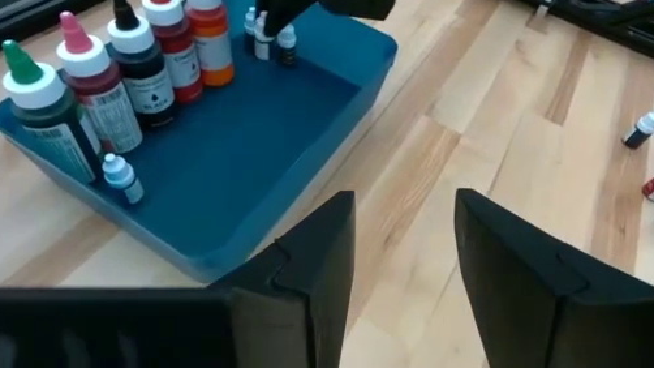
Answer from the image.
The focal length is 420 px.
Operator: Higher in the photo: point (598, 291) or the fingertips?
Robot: The fingertips.
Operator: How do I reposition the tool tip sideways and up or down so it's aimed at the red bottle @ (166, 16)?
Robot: 0.163 m to the left / 0.033 m up.
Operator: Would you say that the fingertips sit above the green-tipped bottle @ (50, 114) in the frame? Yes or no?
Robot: No.
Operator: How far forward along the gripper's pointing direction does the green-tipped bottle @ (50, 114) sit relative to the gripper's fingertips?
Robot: 0.151 m.
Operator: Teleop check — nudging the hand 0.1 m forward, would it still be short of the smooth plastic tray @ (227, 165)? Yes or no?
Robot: Yes.
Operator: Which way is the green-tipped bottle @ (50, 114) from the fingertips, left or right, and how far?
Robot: 0.209 m to the left.
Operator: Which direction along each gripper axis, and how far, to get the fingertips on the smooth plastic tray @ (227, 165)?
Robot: 0.129 m to the left / 0.086 m down / 0.223 m forward.
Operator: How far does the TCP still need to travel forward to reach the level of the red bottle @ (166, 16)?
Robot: 0.227 m.
